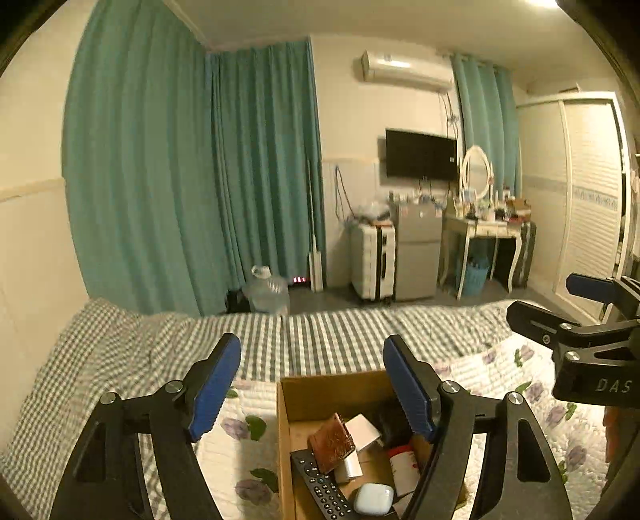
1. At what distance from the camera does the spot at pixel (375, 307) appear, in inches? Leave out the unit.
75.7
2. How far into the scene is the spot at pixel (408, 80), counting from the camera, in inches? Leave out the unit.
60.0
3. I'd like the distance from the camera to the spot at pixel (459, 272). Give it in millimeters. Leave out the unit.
1871
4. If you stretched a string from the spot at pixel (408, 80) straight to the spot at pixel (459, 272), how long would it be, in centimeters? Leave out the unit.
177.5
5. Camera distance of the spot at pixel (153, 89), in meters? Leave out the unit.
0.848
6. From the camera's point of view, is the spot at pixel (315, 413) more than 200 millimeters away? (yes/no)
Yes
